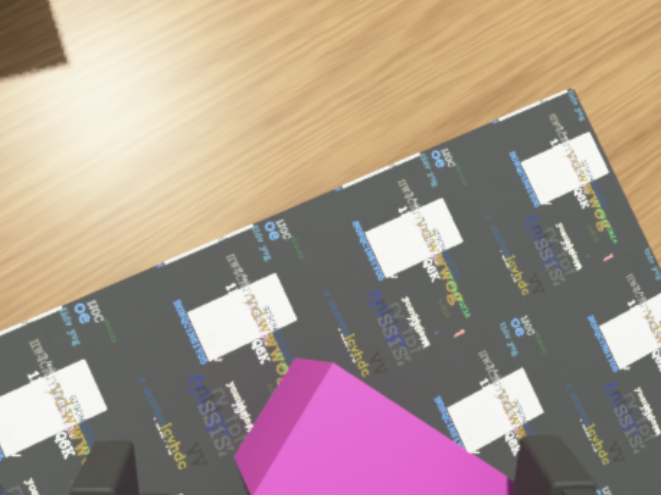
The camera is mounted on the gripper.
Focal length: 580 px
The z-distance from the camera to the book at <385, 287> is 19.4 centimetres.
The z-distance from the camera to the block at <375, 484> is 13.4 centimetres.
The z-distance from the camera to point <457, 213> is 20.4 centimetres.
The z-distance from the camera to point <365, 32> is 23.1 centimetres.
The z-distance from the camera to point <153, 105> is 20.5 centimetres.
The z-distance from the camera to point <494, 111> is 23.9 centimetres.
